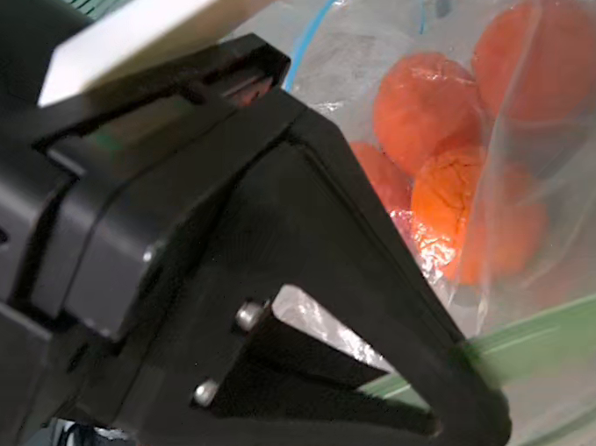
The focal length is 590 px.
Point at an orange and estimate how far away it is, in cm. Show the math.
Location: (430, 116)
Edges: (375, 131), (475, 84)
Span in the image = √((475 - 375)² + (131 - 84)²) = 110 px
Actual span ≈ 6.2 cm
Distance from the camera = focal length · actual span / span in the image = 590 · 6.2 / 110 = 33.3 cm
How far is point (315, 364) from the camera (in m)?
0.14
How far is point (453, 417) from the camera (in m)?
0.13
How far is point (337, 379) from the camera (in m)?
0.14
